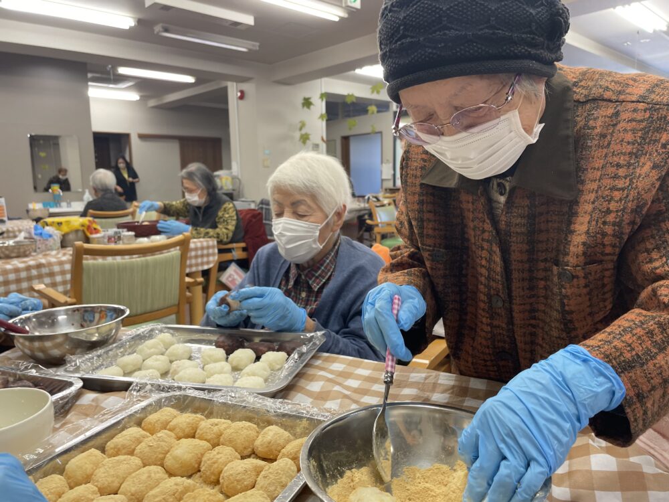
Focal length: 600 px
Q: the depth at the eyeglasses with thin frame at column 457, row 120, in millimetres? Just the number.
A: 719
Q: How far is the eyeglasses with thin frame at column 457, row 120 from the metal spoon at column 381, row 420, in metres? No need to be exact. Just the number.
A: 0.37
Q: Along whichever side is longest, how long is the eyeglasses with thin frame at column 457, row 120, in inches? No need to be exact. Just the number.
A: 6
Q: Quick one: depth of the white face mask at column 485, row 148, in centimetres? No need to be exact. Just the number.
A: 75
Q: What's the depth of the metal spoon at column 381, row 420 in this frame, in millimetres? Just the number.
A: 697
